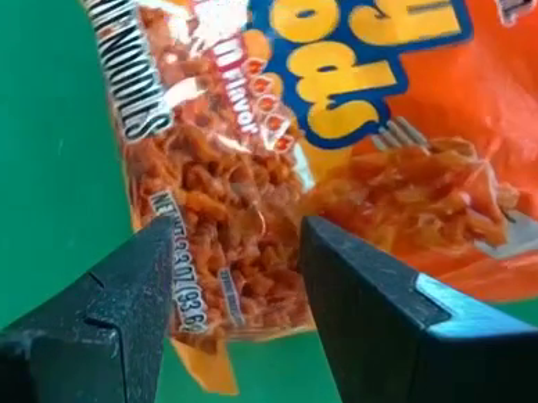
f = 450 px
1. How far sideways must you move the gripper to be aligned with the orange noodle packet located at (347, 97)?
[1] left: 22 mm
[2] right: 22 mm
2
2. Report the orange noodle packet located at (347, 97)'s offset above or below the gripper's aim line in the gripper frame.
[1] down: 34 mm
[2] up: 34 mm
2
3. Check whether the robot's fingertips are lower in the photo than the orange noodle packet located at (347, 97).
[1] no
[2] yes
2
